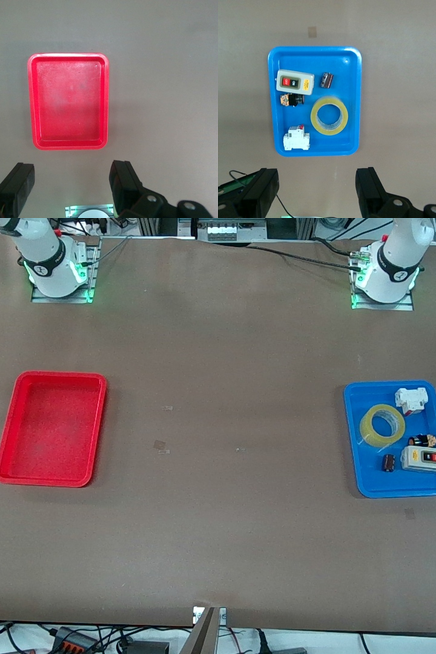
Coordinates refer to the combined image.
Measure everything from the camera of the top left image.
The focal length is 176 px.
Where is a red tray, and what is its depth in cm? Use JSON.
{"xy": [33, 114], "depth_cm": 60.1}
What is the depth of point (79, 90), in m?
0.614
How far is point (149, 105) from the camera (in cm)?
63.3
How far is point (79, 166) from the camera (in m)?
0.676
